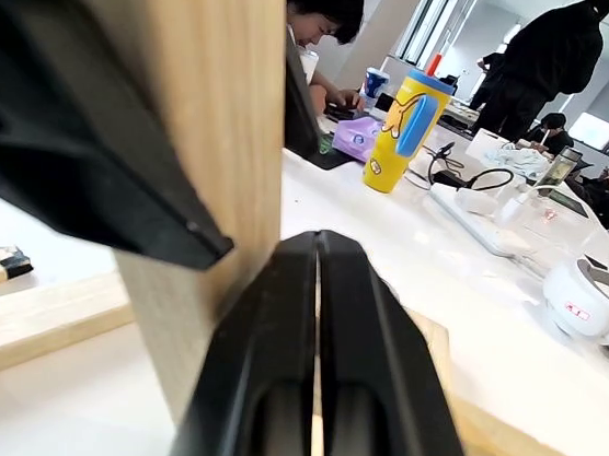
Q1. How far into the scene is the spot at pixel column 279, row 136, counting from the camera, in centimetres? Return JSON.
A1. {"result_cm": 7.7}

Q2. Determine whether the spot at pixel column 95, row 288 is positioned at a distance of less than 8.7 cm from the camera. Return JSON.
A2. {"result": false}

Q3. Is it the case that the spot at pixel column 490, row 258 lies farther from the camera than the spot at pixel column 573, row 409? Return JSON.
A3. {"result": true}

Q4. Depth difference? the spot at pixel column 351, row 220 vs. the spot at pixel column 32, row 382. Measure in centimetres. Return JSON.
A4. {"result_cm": 29.4}

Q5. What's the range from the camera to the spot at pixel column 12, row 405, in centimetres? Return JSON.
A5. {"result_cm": 16.1}

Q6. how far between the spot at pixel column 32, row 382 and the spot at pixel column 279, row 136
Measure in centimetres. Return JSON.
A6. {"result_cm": 19.3}

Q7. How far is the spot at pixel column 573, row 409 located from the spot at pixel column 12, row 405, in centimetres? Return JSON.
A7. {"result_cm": 43.1}

